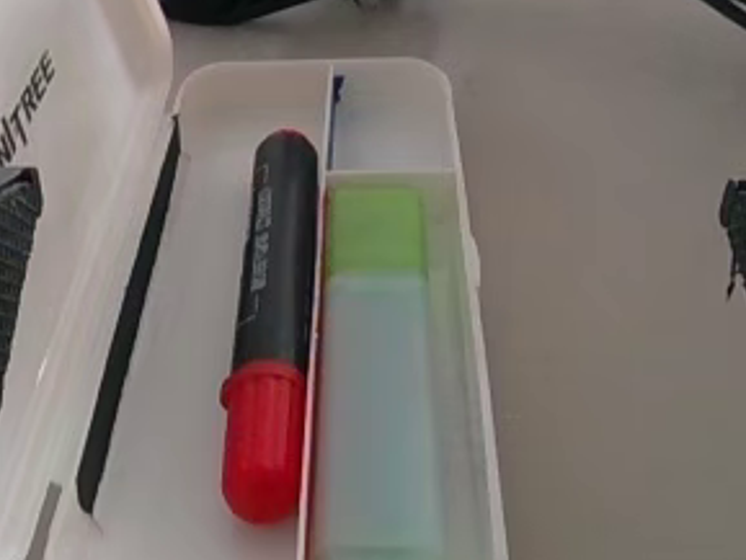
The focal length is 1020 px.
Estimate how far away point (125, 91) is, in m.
0.319
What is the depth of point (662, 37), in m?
0.344
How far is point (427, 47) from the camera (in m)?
0.349
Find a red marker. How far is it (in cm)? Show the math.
Pixel: (262, 310)
Edges: (235, 325), (312, 330)
Size in the image = √((312 - 235)² + (330 - 325)²) = 77 px
True size ≈ 1.8 cm
Depth = focal length · true size / size in the image = 1020 · 1.8 / 77 = 23.8 cm
